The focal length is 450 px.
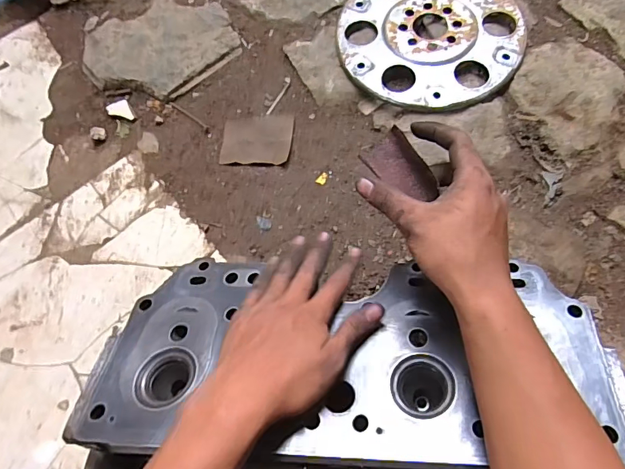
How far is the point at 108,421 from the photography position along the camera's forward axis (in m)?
0.383

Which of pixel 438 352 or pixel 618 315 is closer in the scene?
pixel 438 352

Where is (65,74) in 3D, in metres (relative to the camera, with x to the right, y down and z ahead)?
(-0.365, -0.240, 0.702)

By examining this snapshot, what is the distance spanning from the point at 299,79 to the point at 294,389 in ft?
1.488

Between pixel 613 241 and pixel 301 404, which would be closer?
pixel 301 404

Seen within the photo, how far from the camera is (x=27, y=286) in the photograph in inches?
23.64

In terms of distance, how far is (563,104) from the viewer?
1.792 feet

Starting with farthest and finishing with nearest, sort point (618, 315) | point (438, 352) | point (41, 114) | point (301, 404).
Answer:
point (41, 114)
point (618, 315)
point (438, 352)
point (301, 404)

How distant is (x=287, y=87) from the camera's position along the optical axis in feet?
2.085

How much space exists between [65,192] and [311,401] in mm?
484

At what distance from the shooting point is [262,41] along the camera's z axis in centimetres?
66.8

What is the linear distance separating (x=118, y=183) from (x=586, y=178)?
61.0cm

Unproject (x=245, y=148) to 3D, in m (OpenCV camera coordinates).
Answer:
(-0.088, -0.118, 0.615)

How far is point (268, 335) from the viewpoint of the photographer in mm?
353

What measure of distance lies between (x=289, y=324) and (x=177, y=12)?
550mm

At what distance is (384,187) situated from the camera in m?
0.343

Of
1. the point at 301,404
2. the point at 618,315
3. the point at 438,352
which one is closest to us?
the point at 301,404

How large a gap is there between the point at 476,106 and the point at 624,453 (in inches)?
16.67

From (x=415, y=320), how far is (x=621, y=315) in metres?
0.276

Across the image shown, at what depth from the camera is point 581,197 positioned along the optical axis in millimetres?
515

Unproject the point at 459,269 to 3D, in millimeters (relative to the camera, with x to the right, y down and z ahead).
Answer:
(100, 24, 296)

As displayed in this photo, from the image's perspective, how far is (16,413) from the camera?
0.548 meters

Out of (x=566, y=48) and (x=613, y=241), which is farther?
(x=566, y=48)
